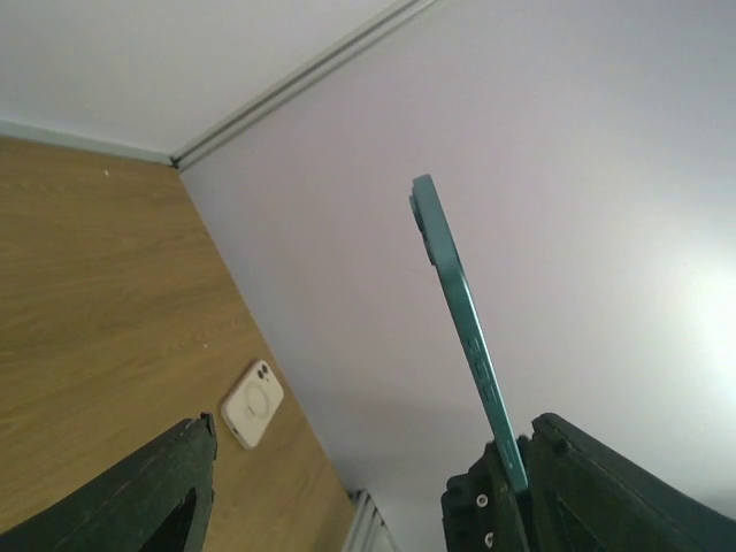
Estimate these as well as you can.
From the look of it, point (316, 445) is 0.798 metres from the camera.
The depth at point (339, 327) is 0.841 metres.
Between point (455, 513) and point (339, 327), the distance is 0.582 metres.
In camera coordinates, point (523, 363) has a depth of 0.778 metres.
Point (523, 363) and point (378, 278) sit about 0.292 metres from each other.
Seen from the camera, point (328, 129) lies at a depth of 0.794 metres.
From the look of it, point (378, 278) is 0.813 metres from the camera.
Looking at point (194, 292) and point (455, 513), the one further back is point (194, 292).
